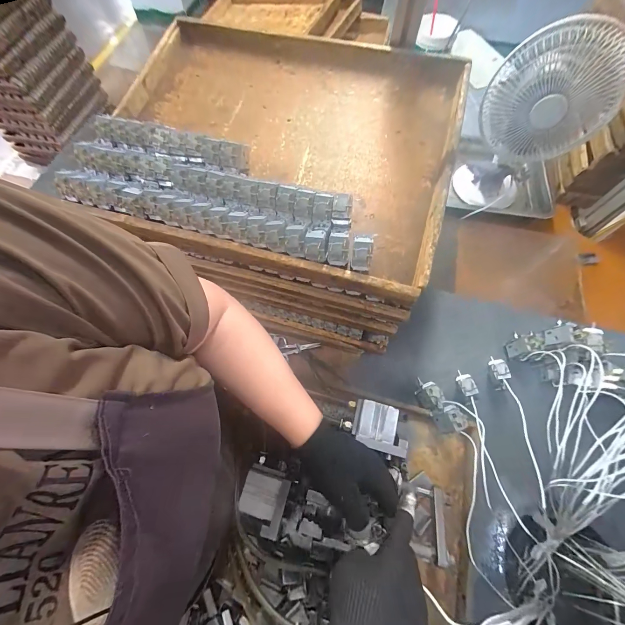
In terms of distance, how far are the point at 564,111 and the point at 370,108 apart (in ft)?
1.195

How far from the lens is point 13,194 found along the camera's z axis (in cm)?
16.9

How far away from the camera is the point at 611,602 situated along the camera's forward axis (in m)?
0.409

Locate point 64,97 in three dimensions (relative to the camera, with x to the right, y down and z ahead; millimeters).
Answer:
(-1310, -1135, 1525)

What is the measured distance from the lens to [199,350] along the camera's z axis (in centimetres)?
30.9

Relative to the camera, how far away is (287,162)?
436mm

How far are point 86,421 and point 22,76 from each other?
2097mm

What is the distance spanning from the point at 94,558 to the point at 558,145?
2.968ft

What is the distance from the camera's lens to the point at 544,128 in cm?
53.1

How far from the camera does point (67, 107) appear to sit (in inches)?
60.91

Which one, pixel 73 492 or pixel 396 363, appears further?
pixel 396 363

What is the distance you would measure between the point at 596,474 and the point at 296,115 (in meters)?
0.701

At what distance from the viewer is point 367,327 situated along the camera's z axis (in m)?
0.477

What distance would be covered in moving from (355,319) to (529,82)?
54.9 centimetres

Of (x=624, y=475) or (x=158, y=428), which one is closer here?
(x=158, y=428)

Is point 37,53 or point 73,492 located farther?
point 37,53

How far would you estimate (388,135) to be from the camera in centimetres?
43.7

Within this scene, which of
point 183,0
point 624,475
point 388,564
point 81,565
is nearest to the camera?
point 81,565

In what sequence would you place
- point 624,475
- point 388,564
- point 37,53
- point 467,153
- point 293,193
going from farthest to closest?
point 37,53, point 467,153, point 624,475, point 293,193, point 388,564

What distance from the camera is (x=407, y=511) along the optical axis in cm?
29.8

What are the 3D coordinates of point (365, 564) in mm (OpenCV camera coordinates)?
(48, 230, 264)

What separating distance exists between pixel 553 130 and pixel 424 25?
1.793 ft

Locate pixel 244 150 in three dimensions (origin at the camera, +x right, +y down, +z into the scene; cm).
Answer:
(-9.2, -22.0, 39.1)
